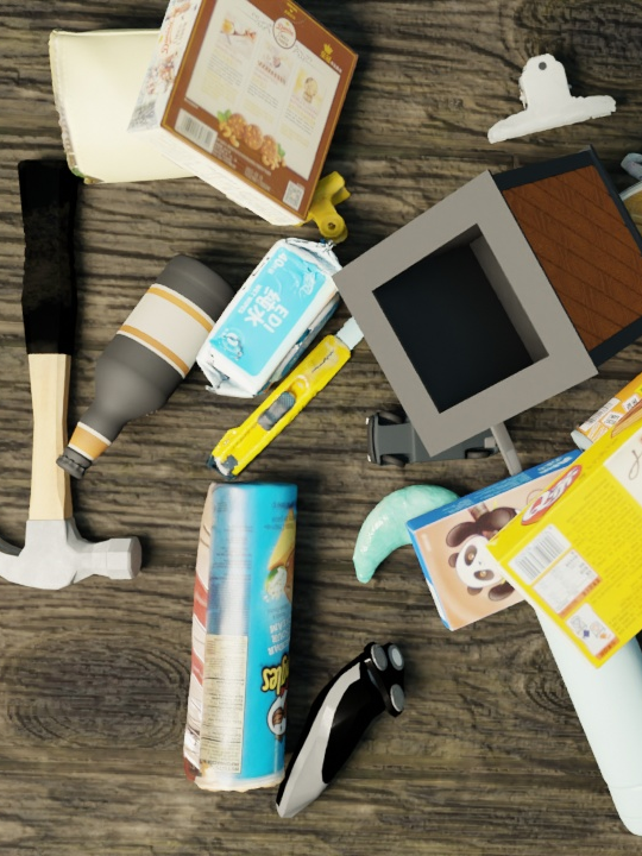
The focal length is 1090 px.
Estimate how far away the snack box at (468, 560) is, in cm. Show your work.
Edges: (407, 526), (581, 452)
True size ≈ 14.6 cm
Size in pixels = sqrt((581 - 407)^2 + (526 - 452)^2) = 189 px
Distance from the camera = focal length * true size / size in pixels = 1090 * 14.6 / 189 = 84.2 cm
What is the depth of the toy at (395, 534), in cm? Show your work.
Edges: (356, 578), (447, 488)
True size ≈ 10.1 cm
Size in pixels = sqrt((447 - 356)^2 + (578 - 488)^2) = 128 px
Distance from the camera = focal length * true size / size in pixels = 1090 * 10.1 / 128 = 86.0 cm
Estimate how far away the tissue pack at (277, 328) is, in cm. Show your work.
Edges: (328, 243), (218, 393)
True size ≈ 14.1 cm
Size in pixels = sqrt((328 - 218)^2 + (393 - 243)^2) = 186 px
Distance from the camera = focal length * true size / size in pixels = 1090 * 14.1 / 186 = 82.6 cm
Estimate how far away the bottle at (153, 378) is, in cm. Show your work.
Edges: (212, 269), (67, 473)
True size ≈ 18.7 cm
Size in pixels = sqrt((212 - 67)^2 + (473 - 269)^2) = 250 px
Distance from the camera = focal length * true size / size in pixels = 1090 * 18.7 / 250 = 81.5 cm
